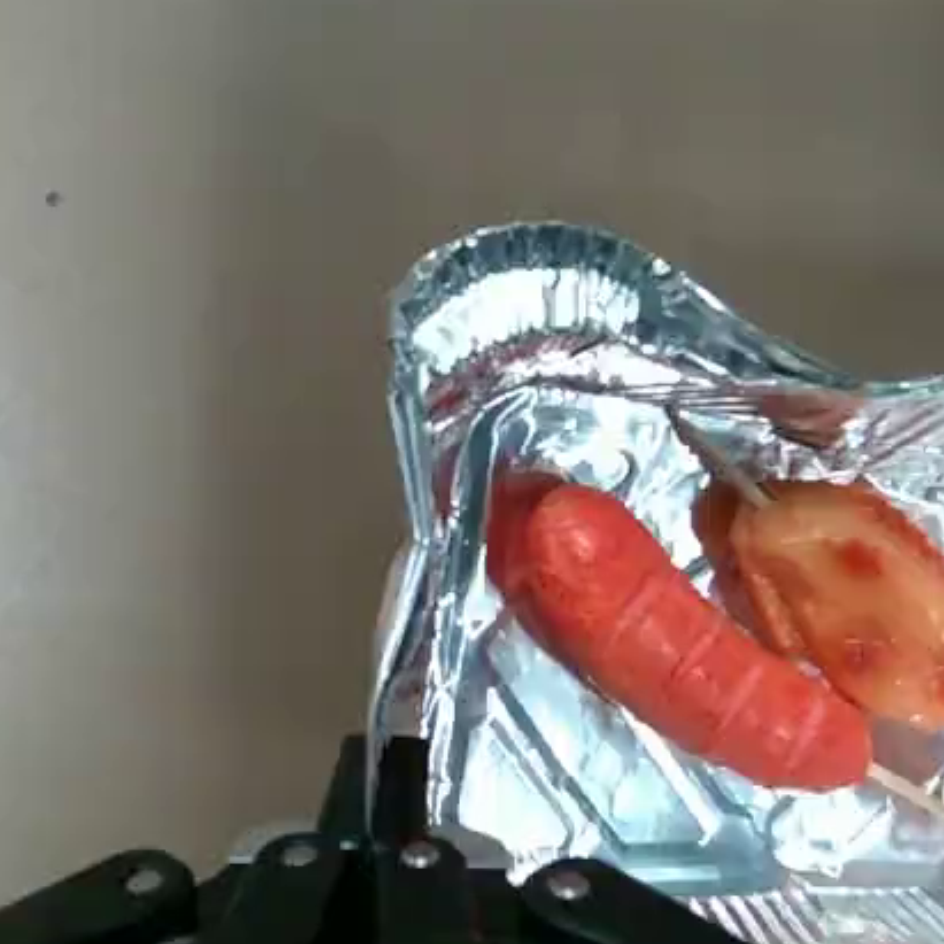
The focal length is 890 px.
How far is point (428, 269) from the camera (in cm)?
16.4
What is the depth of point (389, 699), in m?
0.169
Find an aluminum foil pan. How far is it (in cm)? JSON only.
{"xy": [545, 297], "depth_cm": 15.9}
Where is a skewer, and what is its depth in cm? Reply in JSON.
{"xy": [908, 795], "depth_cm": 21.8}
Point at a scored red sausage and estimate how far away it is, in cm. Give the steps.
Pixel: (687, 658)
Edge pixels: (492, 497), (829, 788)
Size in pixels = √((829 - 492)² + (788 - 497)²) = 445 px
Physical size ≈ 9.6 cm
Depth = focal length · physical size / size in pixels = 890 · 9.6 / 445 = 19.2 cm
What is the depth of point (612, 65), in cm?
20.5
